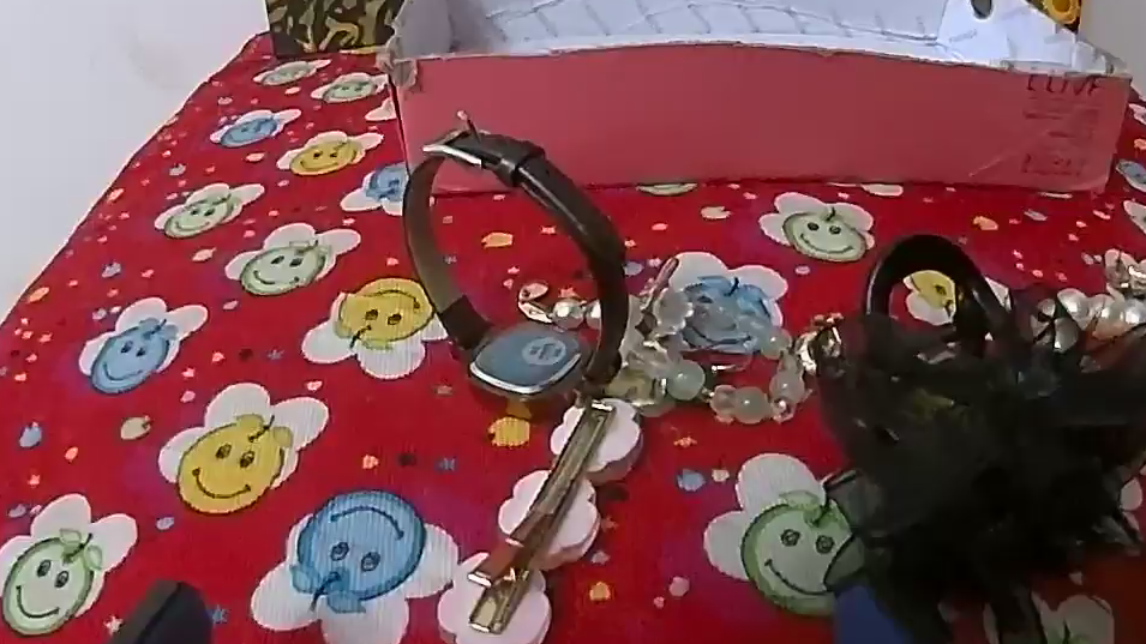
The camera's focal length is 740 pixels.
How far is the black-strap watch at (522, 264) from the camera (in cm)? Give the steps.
Physical size ≈ 6.2 cm
Edges: (452, 132), (590, 391)
Size in the image = √((590 - 452)² + (391 - 132)²) = 293 px
Depth = focal length × physical size / size in the image = 740 × 6.2 / 293 = 15.7 cm
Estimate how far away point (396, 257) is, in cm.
21.1
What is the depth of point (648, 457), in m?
0.153
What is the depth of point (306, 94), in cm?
32.1
